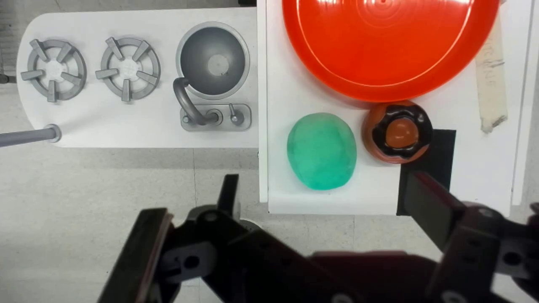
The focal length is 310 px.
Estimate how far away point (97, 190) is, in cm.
119.3
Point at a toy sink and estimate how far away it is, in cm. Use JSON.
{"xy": [214, 59], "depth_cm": 70.0}
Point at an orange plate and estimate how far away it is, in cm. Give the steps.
Pixel: (385, 51)
Edge pixels: (295, 51), (478, 51)
Size in the image = 478 − 295 = 183 px
Real size ≈ 15.6 cm
Distance from the camera = focal length × real size ÷ size in the image = 310 × 15.6 ÷ 183 = 26.4 cm
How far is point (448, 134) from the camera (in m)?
0.299
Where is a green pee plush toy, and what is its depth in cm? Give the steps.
Pixel: (322, 150)
Edge pixels: (321, 112), (321, 190)
Size in the image = 190 − 112 = 78 px
Real size ≈ 6.8 cm
Distance from the camera = focal length × real size ÷ size in the image = 310 × 6.8 ÷ 78 = 27.0 cm
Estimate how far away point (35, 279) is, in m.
1.268
